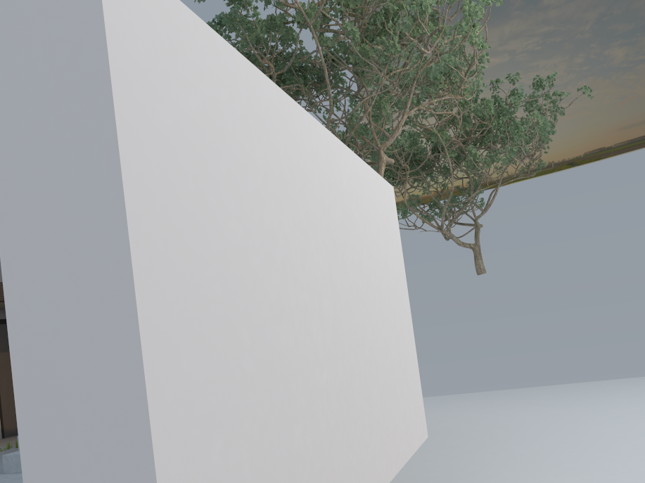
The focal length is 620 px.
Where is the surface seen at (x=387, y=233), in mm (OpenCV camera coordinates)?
(561, -63, 5349)

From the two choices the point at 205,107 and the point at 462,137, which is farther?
the point at 462,137

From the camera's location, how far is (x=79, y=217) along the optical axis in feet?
6.25

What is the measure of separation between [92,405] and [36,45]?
1134 millimetres

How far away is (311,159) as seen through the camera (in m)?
3.65

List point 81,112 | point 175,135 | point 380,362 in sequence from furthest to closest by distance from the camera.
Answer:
point 380,362
point 175,135
point 81,112

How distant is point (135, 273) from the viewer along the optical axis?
6.02 ft

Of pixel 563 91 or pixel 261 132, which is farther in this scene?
pixel 563 91

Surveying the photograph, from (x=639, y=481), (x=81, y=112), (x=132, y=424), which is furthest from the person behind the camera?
(x=639, y=481)

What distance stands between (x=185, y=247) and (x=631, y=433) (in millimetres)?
7273

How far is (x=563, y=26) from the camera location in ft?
59.2

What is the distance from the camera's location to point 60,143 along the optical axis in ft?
6.41

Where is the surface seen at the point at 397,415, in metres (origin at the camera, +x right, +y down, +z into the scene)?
(0.56, 1.31, 4.58)

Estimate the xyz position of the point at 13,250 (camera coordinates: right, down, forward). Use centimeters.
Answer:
(-97, 3, 198)

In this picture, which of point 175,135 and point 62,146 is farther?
point 175,135

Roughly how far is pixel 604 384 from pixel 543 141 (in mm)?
5436

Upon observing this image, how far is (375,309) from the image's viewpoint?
14.7ft

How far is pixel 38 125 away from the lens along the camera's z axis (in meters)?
1.99

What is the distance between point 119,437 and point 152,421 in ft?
0.39

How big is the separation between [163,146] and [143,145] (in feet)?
0.40

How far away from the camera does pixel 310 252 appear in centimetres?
335

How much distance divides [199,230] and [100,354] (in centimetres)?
60

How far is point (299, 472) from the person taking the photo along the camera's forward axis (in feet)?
8.81
